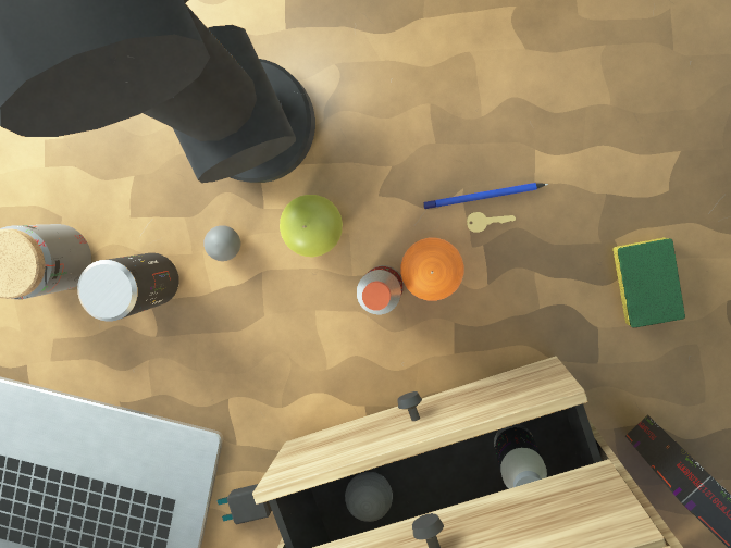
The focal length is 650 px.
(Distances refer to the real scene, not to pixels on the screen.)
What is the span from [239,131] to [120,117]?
0.760 feet

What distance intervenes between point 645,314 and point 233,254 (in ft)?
1.586

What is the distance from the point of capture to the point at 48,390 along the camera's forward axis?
83.9cm

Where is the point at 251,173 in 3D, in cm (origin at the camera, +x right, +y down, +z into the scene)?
(-13.1, -11.6, 75.7)

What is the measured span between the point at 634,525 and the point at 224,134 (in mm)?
473

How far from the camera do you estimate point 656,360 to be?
76.3cm

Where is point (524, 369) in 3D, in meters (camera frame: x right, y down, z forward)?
(0.187, 0.112, 0.757)

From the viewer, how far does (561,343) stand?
2.535 ft

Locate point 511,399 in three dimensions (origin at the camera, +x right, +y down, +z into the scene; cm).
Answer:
(15.1, 13.0, 66.7)

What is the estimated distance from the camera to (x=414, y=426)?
2.269 feet

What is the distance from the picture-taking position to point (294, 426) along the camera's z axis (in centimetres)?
81.8

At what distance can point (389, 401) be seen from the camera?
80.2cm

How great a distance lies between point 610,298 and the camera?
0.761 m

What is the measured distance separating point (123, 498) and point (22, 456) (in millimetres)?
142

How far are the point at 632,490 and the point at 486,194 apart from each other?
14.00 inches

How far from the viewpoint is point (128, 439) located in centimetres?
83.0

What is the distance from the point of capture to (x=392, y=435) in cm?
69.0
